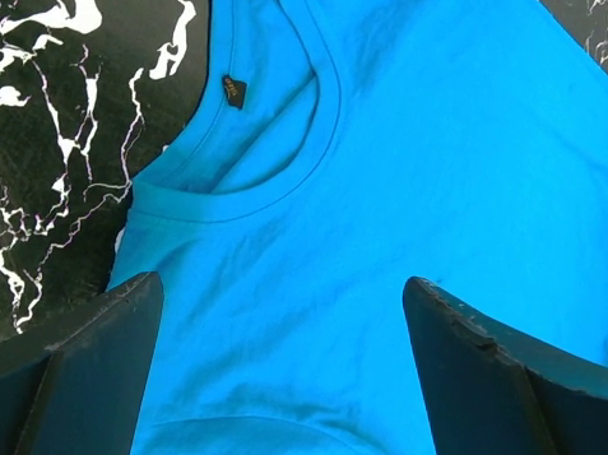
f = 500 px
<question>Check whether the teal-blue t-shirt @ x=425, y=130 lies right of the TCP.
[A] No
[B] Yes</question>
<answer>B</answer>
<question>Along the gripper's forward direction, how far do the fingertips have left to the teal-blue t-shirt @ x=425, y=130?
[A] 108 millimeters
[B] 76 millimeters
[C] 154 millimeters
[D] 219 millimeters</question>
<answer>D</answer>
